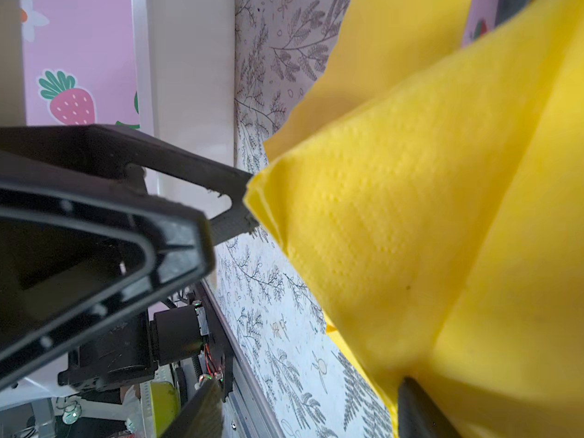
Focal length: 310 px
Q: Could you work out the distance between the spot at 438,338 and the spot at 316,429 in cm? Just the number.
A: 13.8
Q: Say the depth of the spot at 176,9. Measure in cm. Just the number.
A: 22.0
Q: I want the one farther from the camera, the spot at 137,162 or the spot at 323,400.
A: spot at 323,400
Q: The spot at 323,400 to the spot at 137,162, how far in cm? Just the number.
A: 15.1
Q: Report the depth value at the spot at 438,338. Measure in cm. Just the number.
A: 8.6
